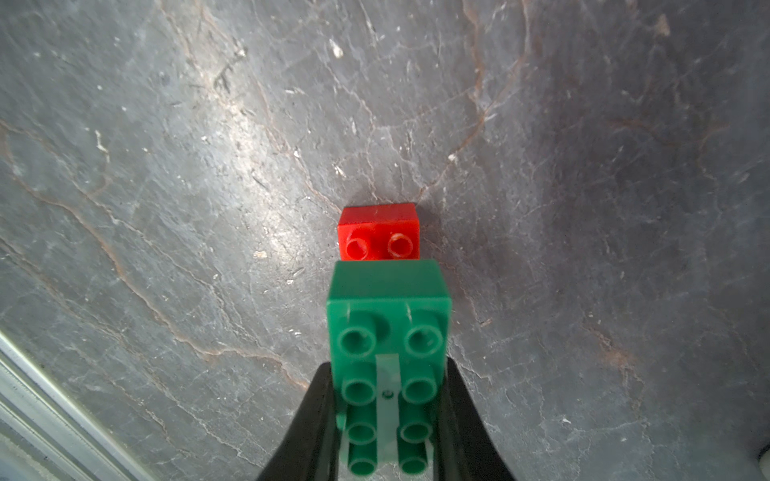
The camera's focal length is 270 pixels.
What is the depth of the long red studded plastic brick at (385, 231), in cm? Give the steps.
Actual size ≈ 3.2 cm
Edge pixels: (337, 233), (419, 230)
Size in pixels = √((419 − 337)² + (233 − 230)²) = 82 px
Depth = focal length × actual size ÷ size in pixels = 270 × 3.2 ÷ 82 = 10.5 cm
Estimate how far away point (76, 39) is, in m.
0.093
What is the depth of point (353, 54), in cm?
9.3
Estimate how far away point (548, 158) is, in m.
0.106
